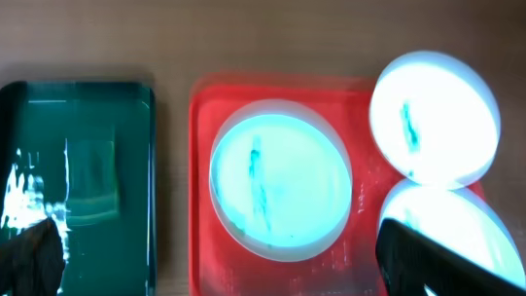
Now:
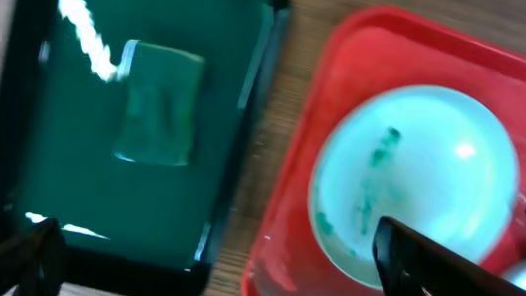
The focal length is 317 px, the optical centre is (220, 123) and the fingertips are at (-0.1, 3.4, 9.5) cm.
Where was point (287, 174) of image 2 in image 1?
[194, 203]
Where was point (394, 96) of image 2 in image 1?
[243, 129]
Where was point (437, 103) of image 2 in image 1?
[273, 125]
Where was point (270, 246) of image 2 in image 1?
[203, 259]
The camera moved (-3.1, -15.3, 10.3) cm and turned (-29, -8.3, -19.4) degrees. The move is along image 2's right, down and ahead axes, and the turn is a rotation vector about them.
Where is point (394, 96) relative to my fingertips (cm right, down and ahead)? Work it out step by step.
Same point in image 1: (243, 129)
Lens distortion: small
Corrected for the turn = (243, 129) rotated by (29, 8.3, 19.4) degrees = (322, -26)
Shift in y = -26 - 96 = -122 px
Pixels from centre = -26 - 123 = -149 px
Depth = (focal length * move down - pixels from centre * move ahead) / shift = (317 * (-15.3) - (-149) * 10.3) / (-122) = (-4850.1 - (-1534.7)) / (-122) = -3315.4 / (-122) = 27.2 cm
Right of the camera = (x - centre x) * depth / focal length = (394 - 220) * 27.2 / 317 = 14.9 cm
Down from the camera = (y - centre y) * depth / focal length = (96 - 123) * 27.2 / 317 = -2.3 cm
From the fingertips = (right, down, depth) - fingertips = (14.9, -2.3, 27.2) - (-0.1, 3.4, 9.5) = (15.0, -5.7, 17.7) cm
Would closing now pinch that exact spot? no
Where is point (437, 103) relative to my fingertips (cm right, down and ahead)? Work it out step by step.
Same point in image 1: (273, 125)
Lens distortion: small
Corrected for the turn = (273, 125) rotated by (29, 8.3, 19.4) degrees = (357, -19)
Shift in y = -19 - 103 = -122 px
Pixels from centre = -19 - 123 = -142 px
Depth = (focal length * move down - pixels from centre * move ahead) / shift = (317 * (-15.3) - (-142) * 10.3) / (-122) = (-4850.1 - (-1462.6)) / (-122) = -3387.5 / (-122) = 27.8 cm
Right of the camera ≈ 19.2 cm
Down from the camera ≈ -1.7 cm
From the fingertips = (right, down, depth) - fingertips = (19.2, -1.7, 27.8) - (-0.1, 3.4, 9.5) = (19.3, -5.1, 18.3) cm
Would closing now pinch that exact spot? no
